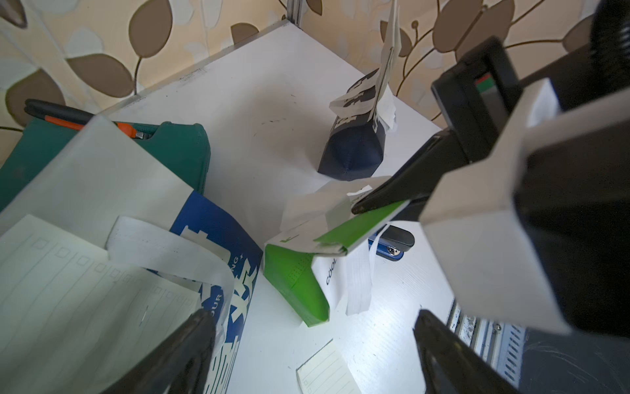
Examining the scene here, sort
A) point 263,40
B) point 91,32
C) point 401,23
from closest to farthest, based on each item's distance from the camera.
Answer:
1. point 91,32
2. point 401,23
3. point 263,40

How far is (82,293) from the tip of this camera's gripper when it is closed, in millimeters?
130

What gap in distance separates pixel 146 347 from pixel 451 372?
0.632 ft

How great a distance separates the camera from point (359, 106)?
34.3 centimetres

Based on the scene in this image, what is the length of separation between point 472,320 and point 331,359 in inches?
10.28

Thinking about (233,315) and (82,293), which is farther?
(233,315)

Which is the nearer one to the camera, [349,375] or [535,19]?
[349,375]

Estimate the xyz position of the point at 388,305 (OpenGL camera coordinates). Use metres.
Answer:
(0.124, -0.172, -0.369)

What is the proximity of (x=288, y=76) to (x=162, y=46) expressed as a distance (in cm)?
27.3

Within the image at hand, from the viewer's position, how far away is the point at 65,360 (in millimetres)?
111

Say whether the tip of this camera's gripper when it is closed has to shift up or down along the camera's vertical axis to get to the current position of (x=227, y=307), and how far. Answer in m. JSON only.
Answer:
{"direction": "down", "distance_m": 0.063}

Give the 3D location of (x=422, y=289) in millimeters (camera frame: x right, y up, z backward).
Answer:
(193, -156, -393)

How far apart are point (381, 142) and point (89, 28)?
502 millimetres

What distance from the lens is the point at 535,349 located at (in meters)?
0.39

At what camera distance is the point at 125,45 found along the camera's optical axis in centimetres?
40.4

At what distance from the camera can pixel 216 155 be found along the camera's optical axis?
426mm

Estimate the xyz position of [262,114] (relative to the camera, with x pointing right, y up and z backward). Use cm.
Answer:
(-11.8, 17.3, -49.6)

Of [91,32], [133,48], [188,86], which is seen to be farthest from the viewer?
[188,86]

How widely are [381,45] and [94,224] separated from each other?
2.398 ft

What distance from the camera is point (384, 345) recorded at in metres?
0.34

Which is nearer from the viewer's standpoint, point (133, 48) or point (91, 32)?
point (91, 32)

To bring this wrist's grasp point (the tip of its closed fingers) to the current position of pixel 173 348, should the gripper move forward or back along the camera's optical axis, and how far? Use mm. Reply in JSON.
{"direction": "back", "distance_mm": 24}

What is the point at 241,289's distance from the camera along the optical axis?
0.26 metres

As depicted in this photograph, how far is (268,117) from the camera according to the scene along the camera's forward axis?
0.50 m

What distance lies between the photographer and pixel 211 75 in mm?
515

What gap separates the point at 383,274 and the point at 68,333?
0.38m

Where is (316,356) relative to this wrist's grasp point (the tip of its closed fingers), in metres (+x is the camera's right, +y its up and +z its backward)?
(0.003, -0.165, -0.221)
